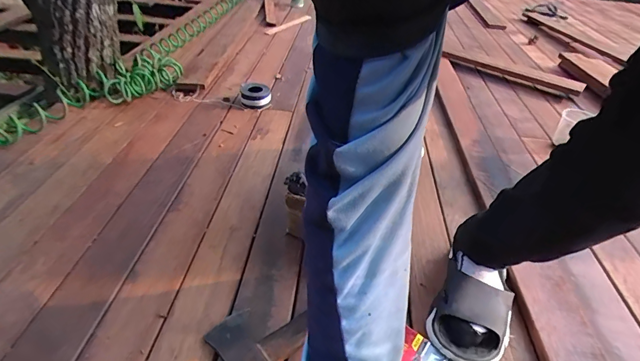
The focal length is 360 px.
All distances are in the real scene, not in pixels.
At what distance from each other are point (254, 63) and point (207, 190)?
693 millimetres

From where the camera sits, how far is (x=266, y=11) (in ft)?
5.432

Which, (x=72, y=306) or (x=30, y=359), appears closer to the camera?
(x=30, y=359)

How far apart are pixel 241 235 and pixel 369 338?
444mm

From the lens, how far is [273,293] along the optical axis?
0.578 meters

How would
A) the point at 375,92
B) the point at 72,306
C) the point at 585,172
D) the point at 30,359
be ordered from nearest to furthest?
the point at 375,92 < the point at 585,172 < the point at 30,359 < the point at 72,306

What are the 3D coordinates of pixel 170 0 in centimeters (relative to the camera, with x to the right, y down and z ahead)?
(-71.8, -86.7, 174.1)

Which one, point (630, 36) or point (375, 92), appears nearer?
point (375, 92)

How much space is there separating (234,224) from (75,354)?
0.299 meters

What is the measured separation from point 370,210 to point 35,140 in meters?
0.915

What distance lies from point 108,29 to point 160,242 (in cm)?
64.9

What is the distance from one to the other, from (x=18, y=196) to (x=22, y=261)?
173 millimetres

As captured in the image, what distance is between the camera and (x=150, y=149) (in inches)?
33.28

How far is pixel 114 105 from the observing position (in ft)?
3.190

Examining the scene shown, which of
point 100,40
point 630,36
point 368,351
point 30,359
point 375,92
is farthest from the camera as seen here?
point 630,36

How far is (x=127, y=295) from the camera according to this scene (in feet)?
1.824

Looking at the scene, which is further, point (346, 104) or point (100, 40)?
point (100, 40)

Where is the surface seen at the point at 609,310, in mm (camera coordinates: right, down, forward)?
(478, 214, 596)

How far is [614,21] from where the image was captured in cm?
209.4

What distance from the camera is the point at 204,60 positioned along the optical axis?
120.5 cm

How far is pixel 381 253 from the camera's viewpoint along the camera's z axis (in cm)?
25.1

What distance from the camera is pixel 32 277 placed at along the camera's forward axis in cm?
56.3

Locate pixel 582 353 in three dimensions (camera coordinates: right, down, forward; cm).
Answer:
(37.9, 24.9, 52.1)
